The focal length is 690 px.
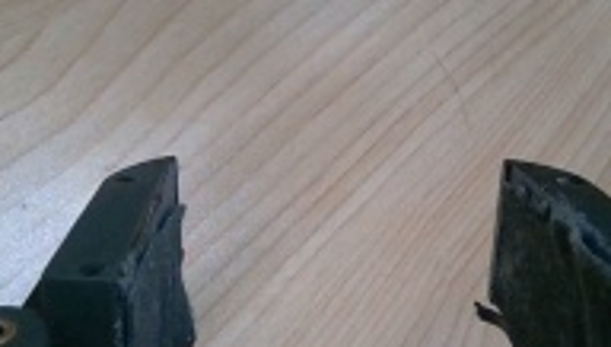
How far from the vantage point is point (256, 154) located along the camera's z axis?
0.159m

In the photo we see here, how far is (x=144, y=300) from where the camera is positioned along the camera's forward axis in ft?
0.263

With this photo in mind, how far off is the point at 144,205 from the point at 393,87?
0.350 feet

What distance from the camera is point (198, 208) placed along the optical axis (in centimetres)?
14.8

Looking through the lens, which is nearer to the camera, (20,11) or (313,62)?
(20,11)

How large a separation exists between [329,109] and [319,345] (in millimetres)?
59

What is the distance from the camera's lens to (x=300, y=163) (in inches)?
6.39

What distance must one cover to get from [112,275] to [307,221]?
88 mm

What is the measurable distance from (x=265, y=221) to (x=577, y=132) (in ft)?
0.329

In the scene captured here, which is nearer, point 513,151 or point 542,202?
point 542,202

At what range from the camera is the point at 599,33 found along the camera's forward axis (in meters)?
0.222

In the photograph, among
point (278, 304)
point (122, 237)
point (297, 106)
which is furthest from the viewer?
point (297, 106)

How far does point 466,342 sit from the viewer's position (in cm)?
15.8

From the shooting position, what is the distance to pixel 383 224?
0.536 feet

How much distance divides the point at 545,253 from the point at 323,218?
7.1cm

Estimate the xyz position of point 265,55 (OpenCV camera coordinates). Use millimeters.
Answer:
(-10, -29, 172)

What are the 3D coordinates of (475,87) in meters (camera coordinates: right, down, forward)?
(0.046, -0.023, 0.193)

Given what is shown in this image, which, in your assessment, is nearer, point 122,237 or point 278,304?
point 122,237

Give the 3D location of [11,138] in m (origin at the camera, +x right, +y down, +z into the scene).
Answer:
(-0.061, -0.007, 0.140)

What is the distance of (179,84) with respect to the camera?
0.160m

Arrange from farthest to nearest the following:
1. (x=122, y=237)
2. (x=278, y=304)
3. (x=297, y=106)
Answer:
(x=297, y=106), (x=278, y=304), (x=122, y=237)

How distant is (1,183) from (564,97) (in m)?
0.154

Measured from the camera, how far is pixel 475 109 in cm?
18.9
